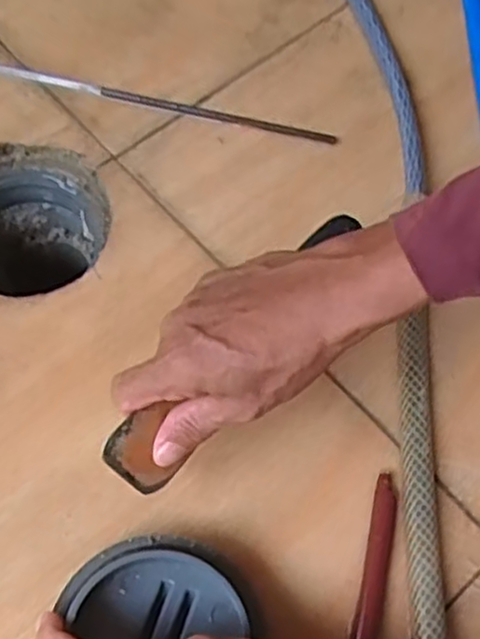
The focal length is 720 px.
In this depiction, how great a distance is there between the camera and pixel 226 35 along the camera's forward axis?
62.7 centimetres

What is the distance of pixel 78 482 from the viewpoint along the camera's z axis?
1.468 feet

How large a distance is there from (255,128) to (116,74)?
4.71 inches

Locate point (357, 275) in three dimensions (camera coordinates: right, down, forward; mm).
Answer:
(57, -21, 353)

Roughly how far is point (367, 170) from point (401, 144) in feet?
0.106

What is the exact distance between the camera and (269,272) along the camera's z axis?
1.250 ft

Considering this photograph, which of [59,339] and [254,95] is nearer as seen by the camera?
[59,339]

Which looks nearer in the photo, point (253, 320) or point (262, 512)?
point (253, 320)

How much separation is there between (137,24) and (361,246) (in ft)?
1.186

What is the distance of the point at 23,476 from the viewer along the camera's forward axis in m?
0.449

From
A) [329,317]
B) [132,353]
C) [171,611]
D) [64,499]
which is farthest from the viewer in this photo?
[132,353]

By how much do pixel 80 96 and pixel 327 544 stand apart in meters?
0.392

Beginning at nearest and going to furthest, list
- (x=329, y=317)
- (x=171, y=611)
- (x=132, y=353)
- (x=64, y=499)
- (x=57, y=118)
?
1. (x=329, y=317)
2. (x=171, y=611)
3. (x=64, y=499)
4. (x=132, y=353)
5. (x=57, y=118)

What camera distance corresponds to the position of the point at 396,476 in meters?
0.458

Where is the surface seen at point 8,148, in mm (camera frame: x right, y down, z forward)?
(-177, -129, 570)

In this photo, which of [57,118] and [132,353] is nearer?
[132,353]

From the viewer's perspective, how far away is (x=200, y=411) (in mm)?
391

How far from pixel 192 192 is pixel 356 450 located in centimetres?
22.8

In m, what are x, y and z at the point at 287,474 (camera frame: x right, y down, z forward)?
(0.032, 0.103, 0.464)

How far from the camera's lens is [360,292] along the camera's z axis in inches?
13.76

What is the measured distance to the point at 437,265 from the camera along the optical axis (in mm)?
337

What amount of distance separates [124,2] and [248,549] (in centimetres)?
46.7

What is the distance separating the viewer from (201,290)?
0.397 m
